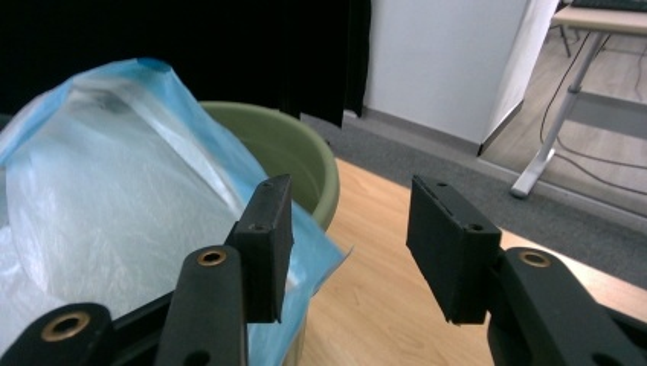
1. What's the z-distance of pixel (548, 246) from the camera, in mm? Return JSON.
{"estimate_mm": 1245}
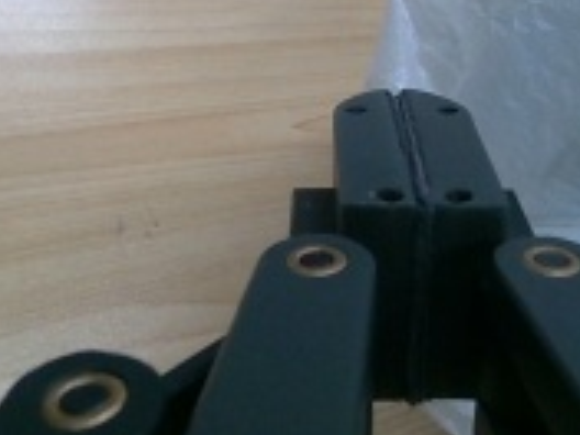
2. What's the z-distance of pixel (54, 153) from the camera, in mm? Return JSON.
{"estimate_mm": 230}
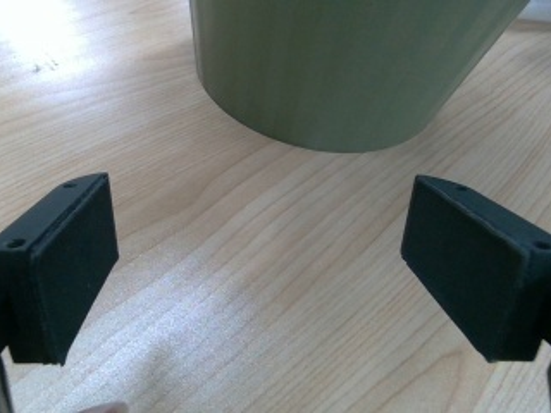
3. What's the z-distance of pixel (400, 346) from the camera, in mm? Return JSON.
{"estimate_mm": 154}
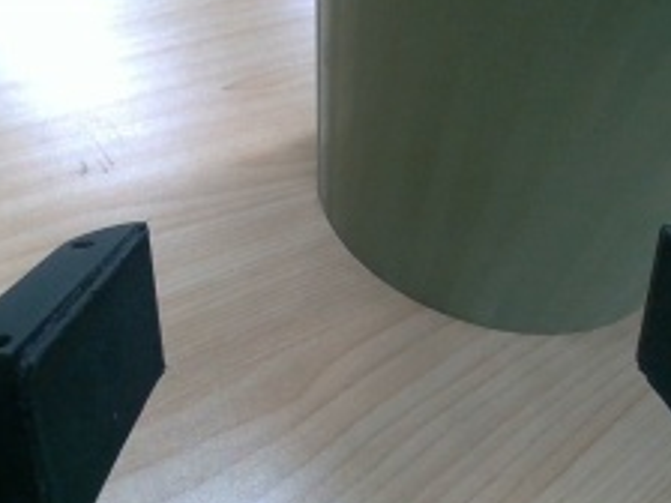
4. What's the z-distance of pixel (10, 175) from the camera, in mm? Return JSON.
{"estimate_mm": 272}
